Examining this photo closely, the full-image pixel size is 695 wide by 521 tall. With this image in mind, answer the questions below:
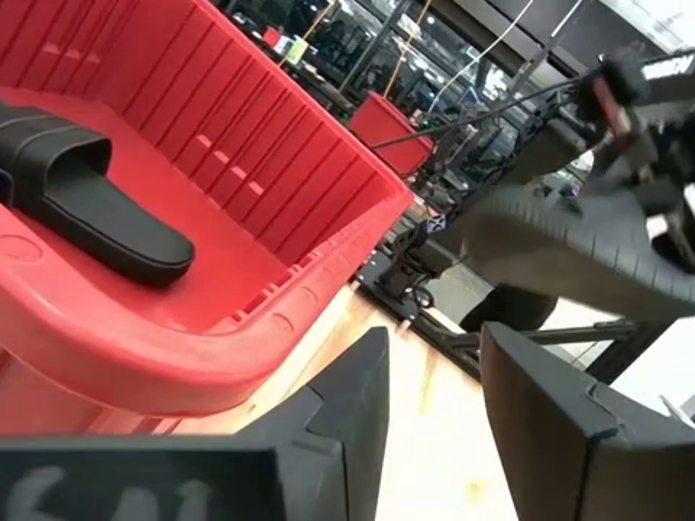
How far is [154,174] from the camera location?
0.651m

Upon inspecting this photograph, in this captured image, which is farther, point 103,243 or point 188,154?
point 188,154

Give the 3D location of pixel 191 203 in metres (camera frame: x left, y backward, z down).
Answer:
(0.208, -0.659, -0.077)

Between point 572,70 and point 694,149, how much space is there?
3.850 meters

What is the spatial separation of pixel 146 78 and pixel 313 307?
61.0 cm

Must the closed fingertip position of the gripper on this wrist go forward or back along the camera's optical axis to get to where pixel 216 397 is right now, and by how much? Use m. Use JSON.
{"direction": "forward", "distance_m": 0.021}

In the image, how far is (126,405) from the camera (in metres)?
0.117

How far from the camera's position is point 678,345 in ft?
10.860

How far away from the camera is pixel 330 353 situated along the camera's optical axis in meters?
0.591

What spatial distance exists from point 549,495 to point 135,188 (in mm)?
616

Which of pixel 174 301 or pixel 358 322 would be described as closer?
pixel 174 301

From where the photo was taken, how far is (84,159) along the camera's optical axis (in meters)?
0.488

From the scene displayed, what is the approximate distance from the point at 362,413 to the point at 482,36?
4.322m

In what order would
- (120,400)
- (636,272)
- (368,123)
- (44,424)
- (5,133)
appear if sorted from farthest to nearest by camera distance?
(368,123) → (5,133) → (636,272) → (44,424) → (120,400)

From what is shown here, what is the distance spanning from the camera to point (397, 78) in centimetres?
418.2

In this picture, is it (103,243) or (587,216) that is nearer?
(587,216)

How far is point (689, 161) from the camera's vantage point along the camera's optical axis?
1.095 feet

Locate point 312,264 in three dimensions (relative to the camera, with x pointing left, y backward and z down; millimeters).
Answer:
(17, -237, 2)

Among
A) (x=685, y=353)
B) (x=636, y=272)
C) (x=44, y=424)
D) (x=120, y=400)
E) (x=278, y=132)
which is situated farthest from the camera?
(x=685, y=353)

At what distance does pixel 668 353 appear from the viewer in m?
3.340

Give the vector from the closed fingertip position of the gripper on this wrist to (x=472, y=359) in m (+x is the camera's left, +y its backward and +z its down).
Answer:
(-0.199, -0.697, 0.154)

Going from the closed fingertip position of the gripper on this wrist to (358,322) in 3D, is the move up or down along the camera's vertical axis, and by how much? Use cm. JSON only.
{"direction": "down", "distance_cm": 7.3}

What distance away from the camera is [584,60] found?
353.5 centimetres

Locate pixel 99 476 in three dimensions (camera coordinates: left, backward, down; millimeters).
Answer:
(18, -36, 16)

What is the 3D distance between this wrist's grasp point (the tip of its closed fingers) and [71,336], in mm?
82

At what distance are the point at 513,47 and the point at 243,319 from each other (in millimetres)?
4182

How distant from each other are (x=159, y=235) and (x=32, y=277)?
1.277ft
